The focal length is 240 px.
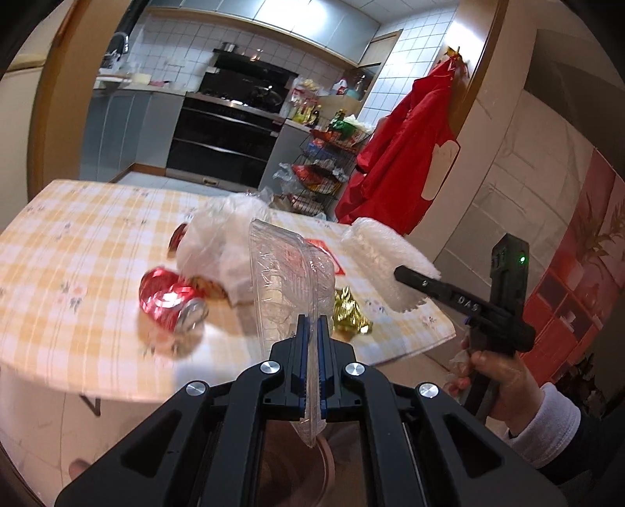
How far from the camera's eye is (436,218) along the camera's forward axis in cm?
106.4

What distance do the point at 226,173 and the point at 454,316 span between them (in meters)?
2.098

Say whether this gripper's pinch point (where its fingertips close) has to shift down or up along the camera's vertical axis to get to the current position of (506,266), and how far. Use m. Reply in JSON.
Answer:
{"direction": "up", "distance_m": 0.027}

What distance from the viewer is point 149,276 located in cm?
28.4

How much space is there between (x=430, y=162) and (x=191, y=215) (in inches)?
34.41

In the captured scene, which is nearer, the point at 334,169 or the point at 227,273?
the point at 227,273

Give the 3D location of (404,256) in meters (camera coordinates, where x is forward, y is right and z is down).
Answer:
(0.260, 0.107, -0.004)

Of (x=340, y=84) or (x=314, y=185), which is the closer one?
(x=314, y=185)

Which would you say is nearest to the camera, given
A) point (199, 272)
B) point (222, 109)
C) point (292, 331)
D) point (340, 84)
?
point (292, 331)

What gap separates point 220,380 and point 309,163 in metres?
1.624

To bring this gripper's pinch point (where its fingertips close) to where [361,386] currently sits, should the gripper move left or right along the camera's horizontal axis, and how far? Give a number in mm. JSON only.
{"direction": "right", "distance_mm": 17}

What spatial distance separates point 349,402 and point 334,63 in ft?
9.298

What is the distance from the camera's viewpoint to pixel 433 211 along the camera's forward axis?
1040 millimetres

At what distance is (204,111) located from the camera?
1568 mm

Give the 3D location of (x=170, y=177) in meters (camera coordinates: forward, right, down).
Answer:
(1.811, -1.266, -0.738)

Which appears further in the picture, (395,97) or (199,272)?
(395,97)

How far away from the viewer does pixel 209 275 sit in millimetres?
334

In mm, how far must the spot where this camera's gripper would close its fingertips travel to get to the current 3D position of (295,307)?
16

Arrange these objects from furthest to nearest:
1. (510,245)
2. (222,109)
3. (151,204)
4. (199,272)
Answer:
(222,109) → (151,204) → (199,272) → (510,245)

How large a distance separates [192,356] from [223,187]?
2.048 meters

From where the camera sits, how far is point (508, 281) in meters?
0.183

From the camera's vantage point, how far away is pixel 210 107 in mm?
1563

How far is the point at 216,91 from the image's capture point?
1785 mm

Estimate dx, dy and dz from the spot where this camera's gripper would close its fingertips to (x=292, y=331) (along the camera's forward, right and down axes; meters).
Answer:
(0.011, -0.011, 0.009)

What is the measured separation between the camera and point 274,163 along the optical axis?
2.013 metres

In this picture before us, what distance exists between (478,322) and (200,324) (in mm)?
357

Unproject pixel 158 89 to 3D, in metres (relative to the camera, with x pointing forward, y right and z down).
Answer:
(1.278, -1.243, -1.382)
